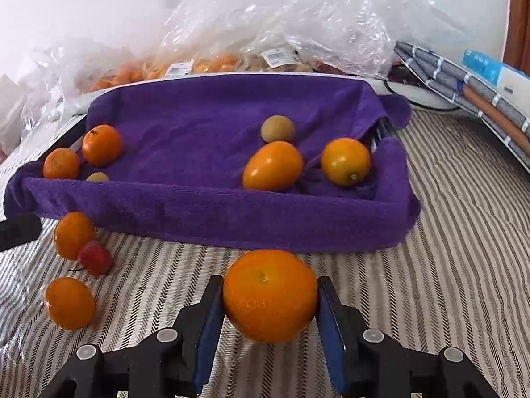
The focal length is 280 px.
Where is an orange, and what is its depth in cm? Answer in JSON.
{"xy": [270, 296], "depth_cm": 10.0}
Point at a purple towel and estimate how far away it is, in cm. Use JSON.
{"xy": [211, 218], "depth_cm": 15.4}
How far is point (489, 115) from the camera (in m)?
0.213
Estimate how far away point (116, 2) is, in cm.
35.8
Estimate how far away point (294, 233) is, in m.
0.150
